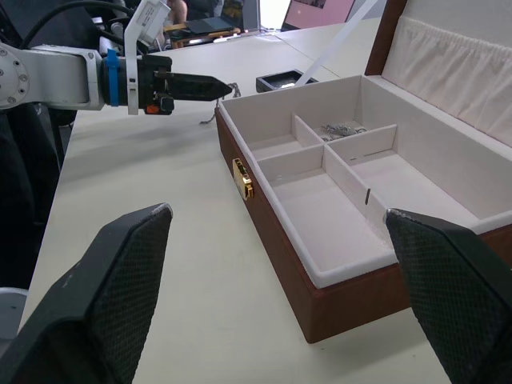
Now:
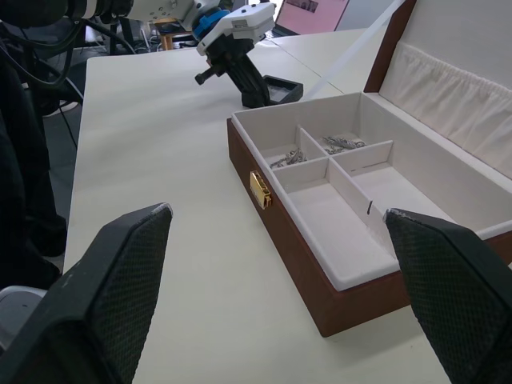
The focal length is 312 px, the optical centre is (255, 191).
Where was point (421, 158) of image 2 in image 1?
[428, 141]
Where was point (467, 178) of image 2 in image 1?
[481, 159]
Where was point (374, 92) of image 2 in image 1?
[376, 74]
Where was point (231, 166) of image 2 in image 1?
[222, 158]
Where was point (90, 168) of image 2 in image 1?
[77, 166]
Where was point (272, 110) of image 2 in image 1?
[263, 97]
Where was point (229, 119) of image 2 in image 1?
[217, 108]
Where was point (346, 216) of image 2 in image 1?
[342, 207]
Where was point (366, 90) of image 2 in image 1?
[367, 73]
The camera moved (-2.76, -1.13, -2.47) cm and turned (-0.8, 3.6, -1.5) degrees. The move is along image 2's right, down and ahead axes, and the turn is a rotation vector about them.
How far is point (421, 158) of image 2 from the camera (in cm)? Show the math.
Match in image 1: (428, 141)
Lens distortion: small
With the camera's turn undone = (428, 141) rotated by (0.8, -3.6, 1.5) degrees = (405, 142)
Parallax in x = 405 - 421 = -16 px
Pixels from centre = 405 - 255 = 150 px
Depth = (focal length * move right - pixels from centre * move ahead) / parallax = (312 * (-2.76) - 150 * (-2.47)) / (-16) = (-861.12 - (-370.5)) / (-16) = -490.62 / (-16) = 30.7 cm
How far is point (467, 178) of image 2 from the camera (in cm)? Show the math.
Match in image 1: (481, 159)
Lens distortion: small
With the camera's turn undone = (481, 159) rotated by (0.8, -3.6, 1.5) degrees = (453, 161)
Parallax in y = 161 - 178 = -17 px
Pixels from centre = 161 - 191 = -30 px
Depth = (focal length * move down - pixels from centre * move ahead) / parallax = (312 * (-1.13) - (-30) * (-2.47)) / (-17) = (-352.56 - 74.1) / (-17) = -426.66 / (-17) = 25.1 cm
